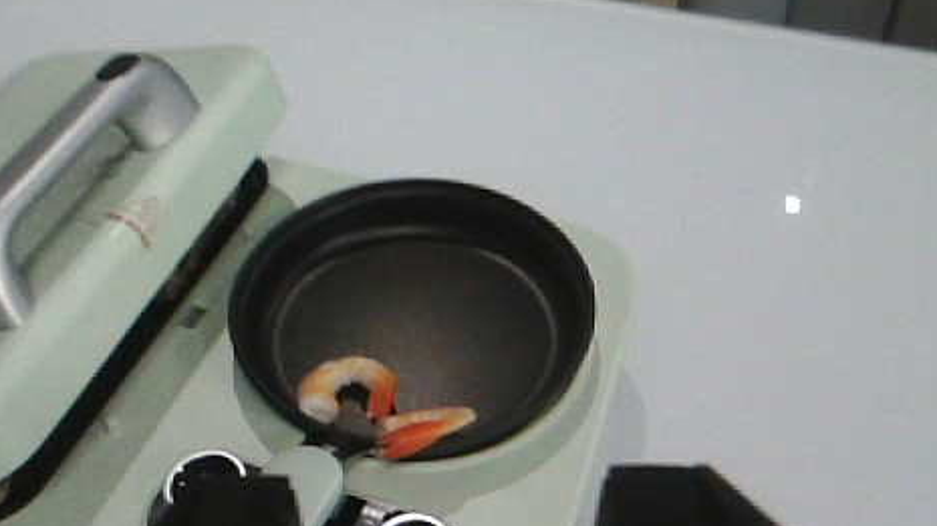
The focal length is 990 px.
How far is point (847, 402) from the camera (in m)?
0.501
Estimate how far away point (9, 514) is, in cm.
39.2
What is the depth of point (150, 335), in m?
0.462
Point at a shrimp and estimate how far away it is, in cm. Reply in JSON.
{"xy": [412, 432], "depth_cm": 38.9}
